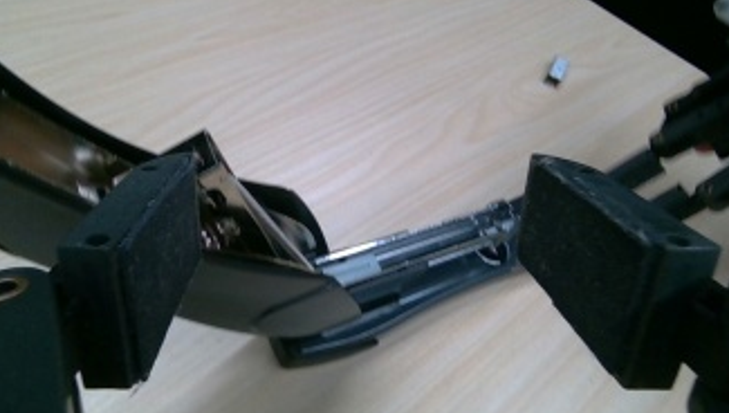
**How far off is point column 364, row 241 from whoever took this picture, in mm? Roughly is fine. Format: JSON**
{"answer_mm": 292}

**I want to know how far point column 642, row 131 is from the camera. Use mm. Roughly is fine. Format: JSON**
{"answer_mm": 419}

**By how much does the camera's distance to point column 447, row 23 exceed its distance to point column 79, row 281, in mm? Roughly is fine. Format: JSON**
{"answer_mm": 388}

**Estimate depth: point column 573, row 115. Use mm. Roughly is fine. Format: JSON**
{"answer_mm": 411}

